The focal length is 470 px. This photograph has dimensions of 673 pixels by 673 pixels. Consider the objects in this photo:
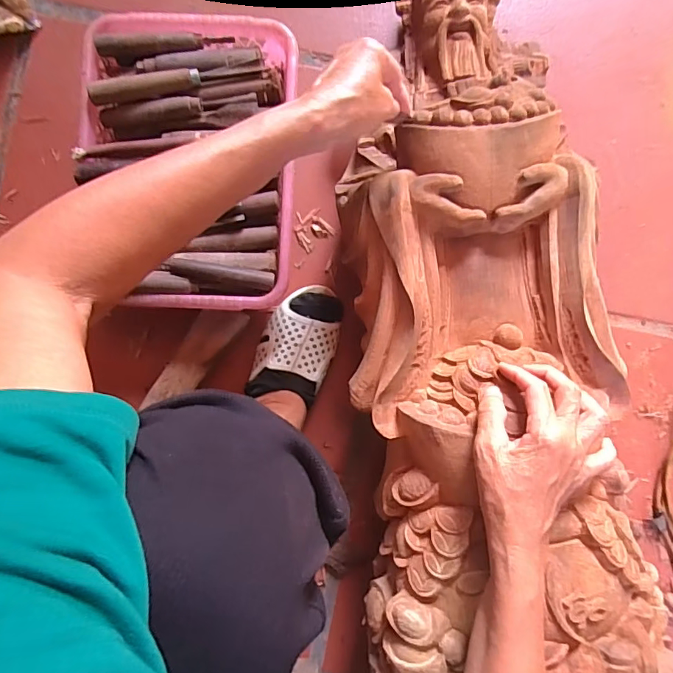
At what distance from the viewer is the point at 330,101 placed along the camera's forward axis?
1.115ft

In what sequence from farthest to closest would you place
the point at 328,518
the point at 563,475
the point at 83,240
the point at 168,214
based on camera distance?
the point at 563,475 → the point at 168,214 → the point at 83,240 → the point at 328,518

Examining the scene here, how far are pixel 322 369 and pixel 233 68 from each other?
0.352 m

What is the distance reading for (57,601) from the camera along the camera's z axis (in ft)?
0.359

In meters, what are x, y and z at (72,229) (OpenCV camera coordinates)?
(-0.144, -0.059, 0.256)

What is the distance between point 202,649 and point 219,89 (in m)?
0.542

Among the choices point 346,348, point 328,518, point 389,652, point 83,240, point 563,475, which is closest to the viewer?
point 328,518

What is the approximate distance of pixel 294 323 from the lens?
55.8 cm

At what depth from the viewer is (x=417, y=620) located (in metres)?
0.399

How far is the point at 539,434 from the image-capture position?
351mm

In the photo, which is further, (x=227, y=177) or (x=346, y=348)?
(x=346, y=348)

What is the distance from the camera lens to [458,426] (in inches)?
15.95

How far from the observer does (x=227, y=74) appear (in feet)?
1.715

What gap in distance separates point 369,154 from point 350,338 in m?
0.220

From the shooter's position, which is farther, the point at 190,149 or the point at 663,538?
the point at 663,538

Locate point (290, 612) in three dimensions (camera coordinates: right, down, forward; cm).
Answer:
(-1.5, 9.0, 15.3)

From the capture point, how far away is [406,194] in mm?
430

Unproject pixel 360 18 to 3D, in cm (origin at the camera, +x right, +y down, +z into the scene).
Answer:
(3.1, -40.6, 59.8)

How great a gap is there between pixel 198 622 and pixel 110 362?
19.00 inches

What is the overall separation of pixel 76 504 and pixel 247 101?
1.642 ft

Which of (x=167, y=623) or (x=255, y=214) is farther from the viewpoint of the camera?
(x=255, y=214)

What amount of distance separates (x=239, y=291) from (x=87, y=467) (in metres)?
0.394

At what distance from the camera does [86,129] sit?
20.38 inches
